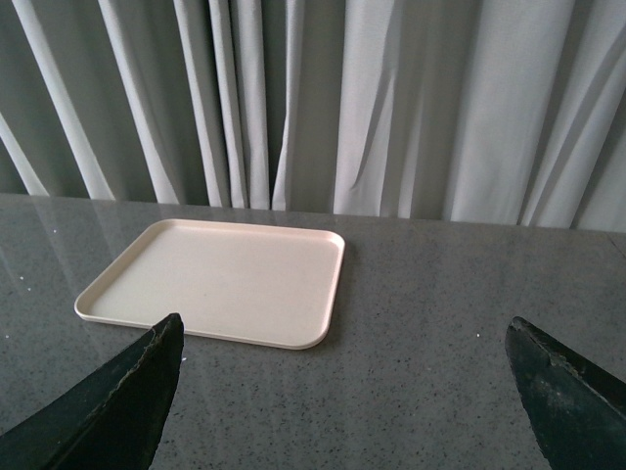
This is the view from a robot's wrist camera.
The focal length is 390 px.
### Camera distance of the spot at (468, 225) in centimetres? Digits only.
62.2

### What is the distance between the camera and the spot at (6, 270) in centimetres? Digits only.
53.7

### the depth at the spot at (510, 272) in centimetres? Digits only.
51.3

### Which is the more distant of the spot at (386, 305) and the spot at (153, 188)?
spot at (153, 188)

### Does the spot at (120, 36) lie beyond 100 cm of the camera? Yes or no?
No.

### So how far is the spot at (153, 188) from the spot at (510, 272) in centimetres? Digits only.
60.9

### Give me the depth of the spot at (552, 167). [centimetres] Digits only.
52.9

